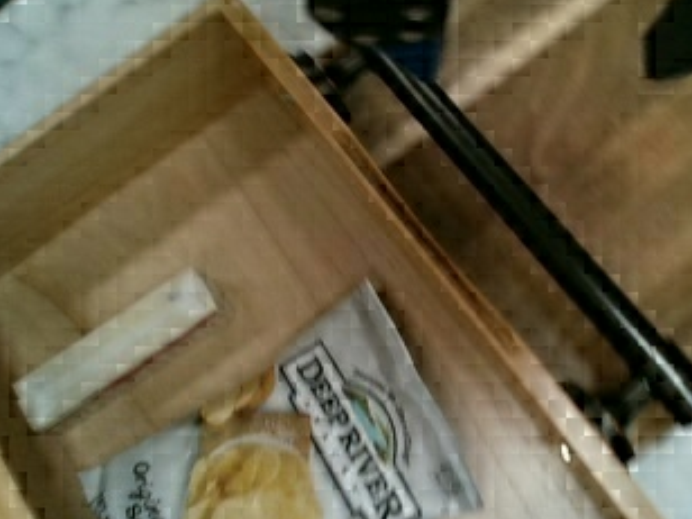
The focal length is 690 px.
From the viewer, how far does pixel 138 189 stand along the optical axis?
448 mm

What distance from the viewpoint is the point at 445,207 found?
16.78 inches

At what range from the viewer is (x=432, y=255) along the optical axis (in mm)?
324

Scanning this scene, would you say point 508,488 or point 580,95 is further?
point 580,95

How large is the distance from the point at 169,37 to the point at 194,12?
0.062 feet

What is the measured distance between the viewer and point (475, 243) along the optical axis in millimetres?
418

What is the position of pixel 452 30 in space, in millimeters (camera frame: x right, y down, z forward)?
(71, -152, 455)

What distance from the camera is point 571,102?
42.8 cm

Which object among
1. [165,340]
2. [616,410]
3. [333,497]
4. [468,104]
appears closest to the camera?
[616,410]

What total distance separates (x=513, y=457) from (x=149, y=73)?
288 millimetres

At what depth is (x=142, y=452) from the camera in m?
0.38

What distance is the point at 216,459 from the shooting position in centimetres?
36.3

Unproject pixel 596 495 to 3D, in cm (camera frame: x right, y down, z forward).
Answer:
(13.3, 12.6, 36.2)

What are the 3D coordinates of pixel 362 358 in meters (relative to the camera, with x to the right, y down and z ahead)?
(0.009, 0.053, 0.376)

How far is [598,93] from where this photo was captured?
42.6 cm

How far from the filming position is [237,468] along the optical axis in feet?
1.18

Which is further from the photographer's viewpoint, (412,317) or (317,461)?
(412,317)

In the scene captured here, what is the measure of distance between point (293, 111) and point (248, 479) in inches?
8.78

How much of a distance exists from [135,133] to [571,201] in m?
0.26

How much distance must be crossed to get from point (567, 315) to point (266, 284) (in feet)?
0.59

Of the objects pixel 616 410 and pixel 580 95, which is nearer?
pixel 616 410

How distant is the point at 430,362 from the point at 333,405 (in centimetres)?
6.4

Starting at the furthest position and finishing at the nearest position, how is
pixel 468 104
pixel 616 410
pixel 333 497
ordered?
1. pixel 468 104
2. pixel 333 497
3. pixel 616 410
